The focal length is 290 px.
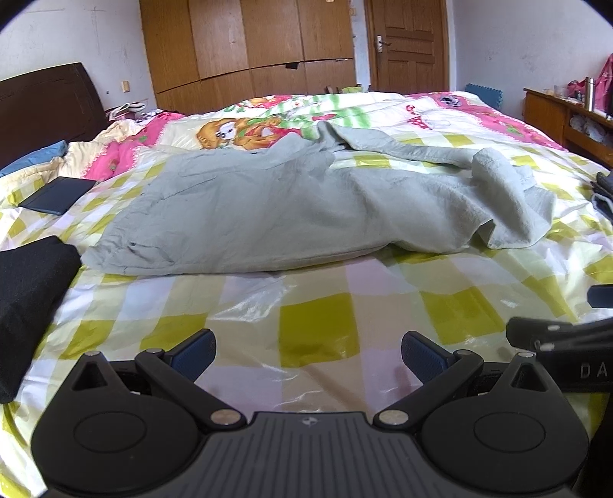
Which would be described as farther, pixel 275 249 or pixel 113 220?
pixel 113 220

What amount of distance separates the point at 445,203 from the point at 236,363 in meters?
0.298

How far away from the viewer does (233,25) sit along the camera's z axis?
1.559m

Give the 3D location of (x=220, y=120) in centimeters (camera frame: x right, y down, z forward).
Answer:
(-27.4, -45.4, 78.5)

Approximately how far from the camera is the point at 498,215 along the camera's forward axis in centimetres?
30.6

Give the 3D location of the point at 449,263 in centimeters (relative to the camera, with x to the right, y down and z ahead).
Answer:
(13.7, -0.1, 25.1)

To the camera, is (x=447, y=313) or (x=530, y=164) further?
(x=530, y=164)

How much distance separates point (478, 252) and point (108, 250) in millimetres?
439

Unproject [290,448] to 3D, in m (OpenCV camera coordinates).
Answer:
(-0.004, 0.038, 0.050)

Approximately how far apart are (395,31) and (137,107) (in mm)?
2398

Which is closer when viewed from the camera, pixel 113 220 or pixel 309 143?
pixel 113 220

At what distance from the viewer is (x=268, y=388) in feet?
0.536

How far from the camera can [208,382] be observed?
0.553 ft

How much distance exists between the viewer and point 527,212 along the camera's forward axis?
262 millimetres

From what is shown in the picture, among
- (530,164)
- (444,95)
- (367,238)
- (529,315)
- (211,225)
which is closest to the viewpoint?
(529,315)

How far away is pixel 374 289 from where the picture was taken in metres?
0.220

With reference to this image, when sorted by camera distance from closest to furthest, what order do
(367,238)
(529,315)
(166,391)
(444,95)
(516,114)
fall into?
(166,391), (529,315), (367,238), (444,95), (516,114)

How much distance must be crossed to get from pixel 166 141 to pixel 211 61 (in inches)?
59.10

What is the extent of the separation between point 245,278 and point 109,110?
5.679 ft

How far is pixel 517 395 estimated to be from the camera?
5.6 cm

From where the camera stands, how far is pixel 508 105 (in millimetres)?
1649

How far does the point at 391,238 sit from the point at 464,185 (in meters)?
0.198

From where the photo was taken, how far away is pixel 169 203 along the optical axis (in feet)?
1.281
